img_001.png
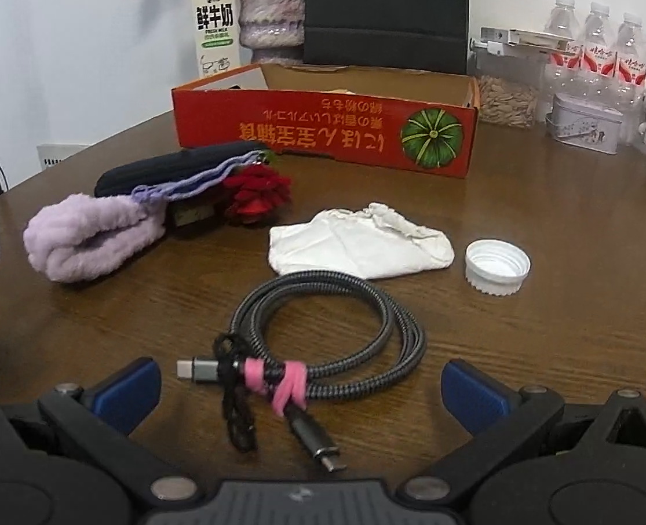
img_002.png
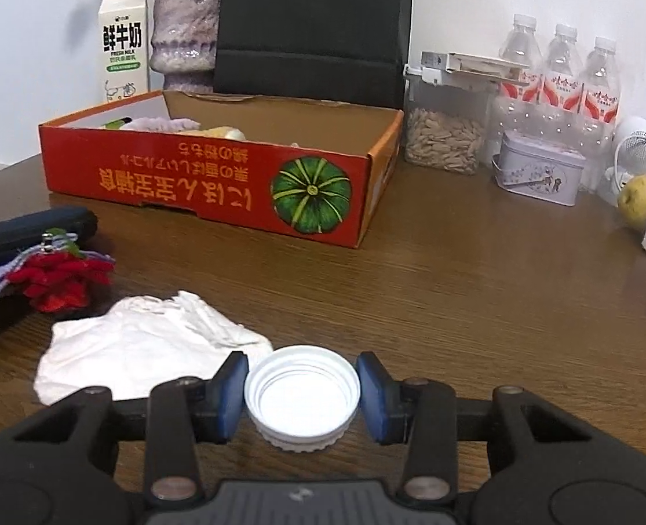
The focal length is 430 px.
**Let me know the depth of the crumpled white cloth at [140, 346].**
18.9 centimetres.

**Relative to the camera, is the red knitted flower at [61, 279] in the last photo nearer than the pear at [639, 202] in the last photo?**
Yes.

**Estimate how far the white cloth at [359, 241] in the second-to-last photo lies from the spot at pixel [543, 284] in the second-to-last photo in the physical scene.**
12.4 centimetres.

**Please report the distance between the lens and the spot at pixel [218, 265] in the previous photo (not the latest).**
27.0 centimetres.

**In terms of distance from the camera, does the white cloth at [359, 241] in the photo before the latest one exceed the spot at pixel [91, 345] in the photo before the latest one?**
Yes.

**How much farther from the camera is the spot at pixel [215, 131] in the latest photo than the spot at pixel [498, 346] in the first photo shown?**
18.5 centimetres.

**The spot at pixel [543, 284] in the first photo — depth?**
25.3 centimetres.

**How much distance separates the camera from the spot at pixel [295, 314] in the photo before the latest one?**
22.8 centimetres.

